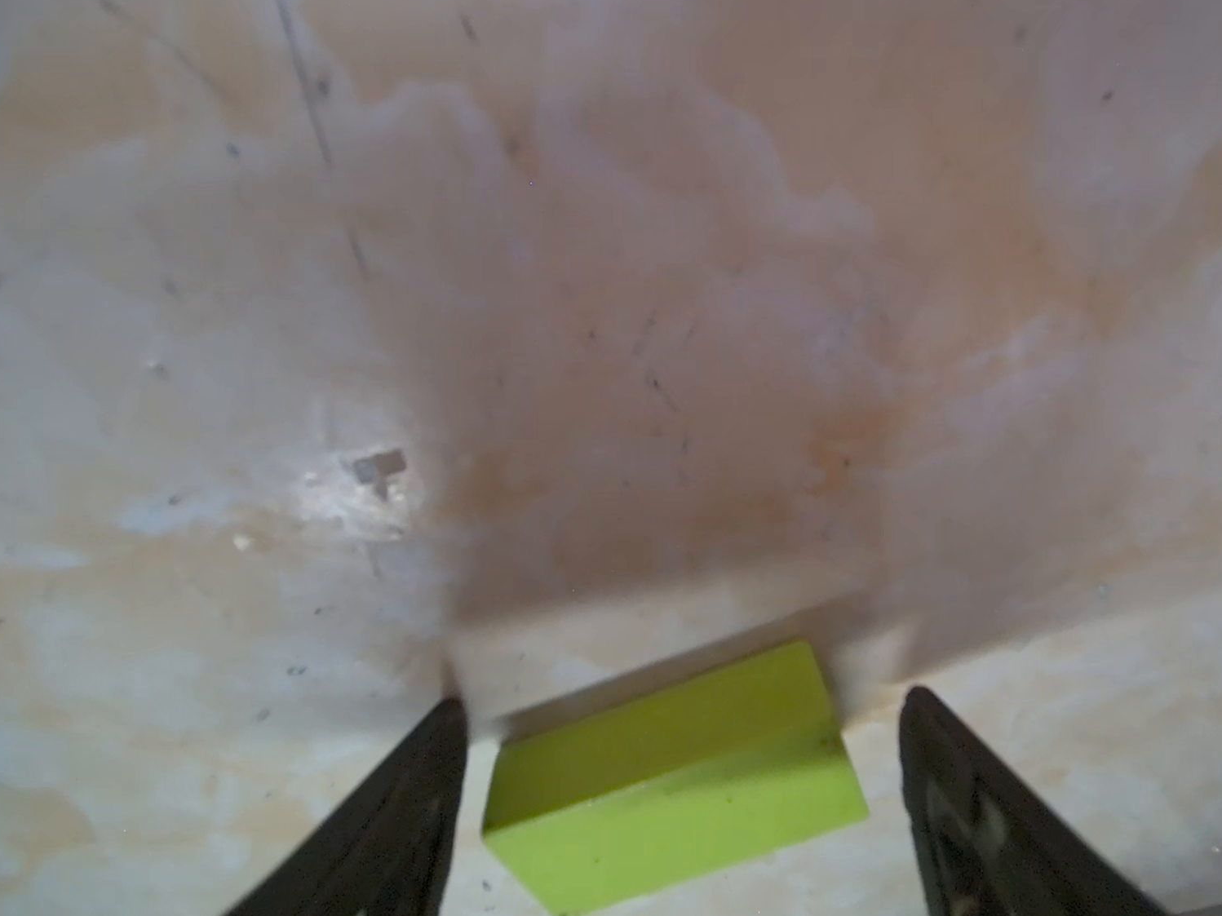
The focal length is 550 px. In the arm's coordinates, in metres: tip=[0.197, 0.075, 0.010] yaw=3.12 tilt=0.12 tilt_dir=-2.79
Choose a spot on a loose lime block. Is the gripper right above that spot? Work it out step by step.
Loose lime block: pixel (675, 798)
Spot straight below the gripper: (674, 738)
Offset right in the image ≈ -0.001 m
Offset up in the image ≈ -0.006 m
Image right, in the arm's axes = (cos(yaw), sin(yaw)) = (cos(3.12), sin(3.12)) = (-1.000, 0.022)
Image up, in the arm's axes = (-sin(yaw), cos(yaw)) = (-0.022, -1.000)
Move = offset right × image right + offset up × image up = -0.001 × (-1.000, 0.022) + (-0.006) × (-0.022, -1.000) = (0.001, 0.006) m
Goal = tip + move = (0.197, 0.075) + (0.001, 0.006) = (0.198, 0.081) m
Distance to move = √(0.001² + 0.006²) = 0.006 m
Lined up (within 0.02 m)? 0.006 < 0.02, so yes
